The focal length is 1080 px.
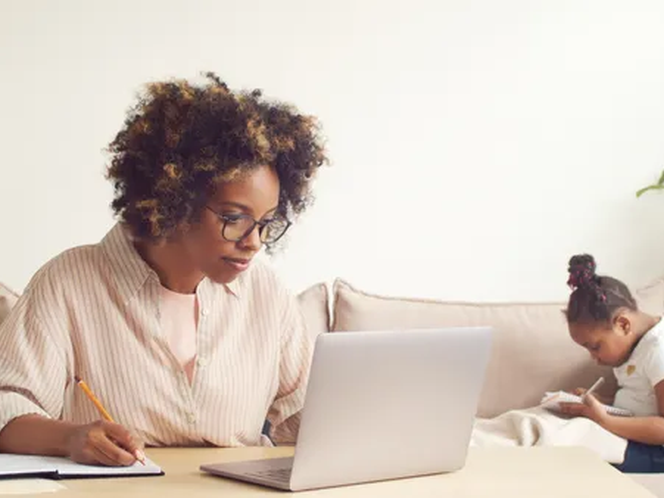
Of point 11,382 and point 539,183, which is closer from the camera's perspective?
point 11,382

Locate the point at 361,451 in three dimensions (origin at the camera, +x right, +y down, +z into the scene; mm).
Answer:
(37, 258, 1371)

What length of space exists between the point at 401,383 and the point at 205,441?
0.43 meters

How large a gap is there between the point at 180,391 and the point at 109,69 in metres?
1.98

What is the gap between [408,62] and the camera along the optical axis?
3497mm

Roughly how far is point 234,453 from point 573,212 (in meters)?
2.20

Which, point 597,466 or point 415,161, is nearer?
point 597,466

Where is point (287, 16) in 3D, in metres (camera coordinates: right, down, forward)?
(-0.14, -0.75, 3.45)

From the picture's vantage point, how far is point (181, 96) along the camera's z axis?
162 cm

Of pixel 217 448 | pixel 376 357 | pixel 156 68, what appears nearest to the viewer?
pixel 376 357

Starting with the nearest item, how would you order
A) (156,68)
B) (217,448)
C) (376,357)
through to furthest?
(376,357), (217,448), (156,68)

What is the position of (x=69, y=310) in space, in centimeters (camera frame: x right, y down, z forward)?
(-40, 9, 164)

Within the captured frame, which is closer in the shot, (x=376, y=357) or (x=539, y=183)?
(x=376, y=357)

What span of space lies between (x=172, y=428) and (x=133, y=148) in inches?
17.1

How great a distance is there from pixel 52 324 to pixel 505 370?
66.8 inches

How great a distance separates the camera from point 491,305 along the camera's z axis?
3.11m

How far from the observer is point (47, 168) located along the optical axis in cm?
339

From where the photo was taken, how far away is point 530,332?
3053 mm

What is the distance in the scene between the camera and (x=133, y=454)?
1392 mm

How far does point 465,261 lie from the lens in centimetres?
351

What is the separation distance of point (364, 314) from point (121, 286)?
141cm

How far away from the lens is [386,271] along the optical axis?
138 inches

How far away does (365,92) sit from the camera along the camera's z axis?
3.49 metres
